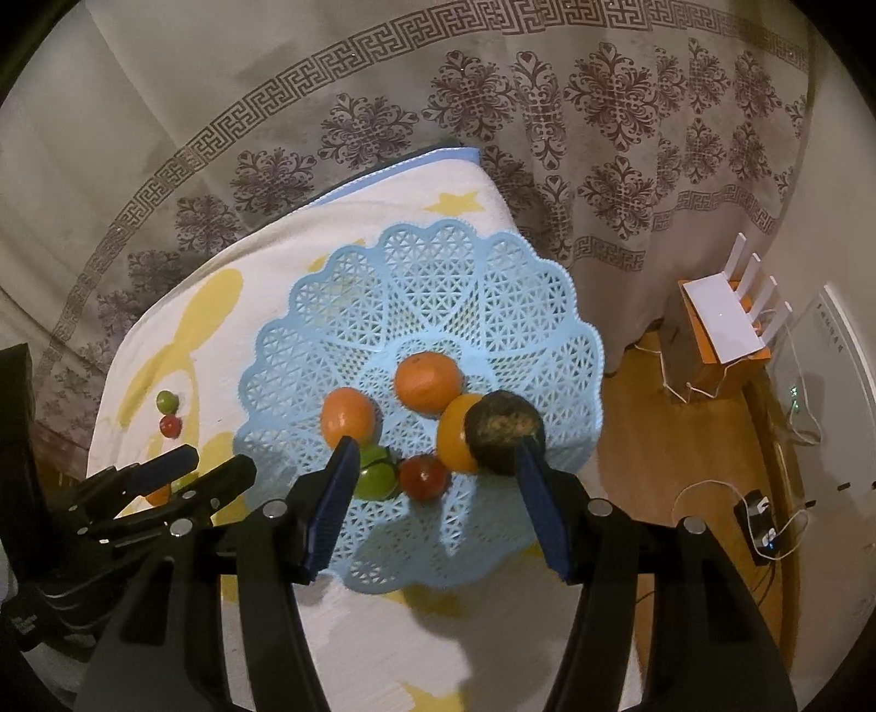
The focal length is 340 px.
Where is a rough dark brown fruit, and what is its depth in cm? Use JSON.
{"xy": [500, 419], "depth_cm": 14.6}
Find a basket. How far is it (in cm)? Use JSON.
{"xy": [485, 302], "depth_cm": 21.2}
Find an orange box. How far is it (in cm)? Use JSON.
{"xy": [689, 354], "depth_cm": 64.0}
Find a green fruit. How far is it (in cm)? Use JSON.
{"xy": [378, 483], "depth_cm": 17.2}
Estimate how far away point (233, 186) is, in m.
0.389
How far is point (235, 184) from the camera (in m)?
0.386
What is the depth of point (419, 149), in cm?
40.4
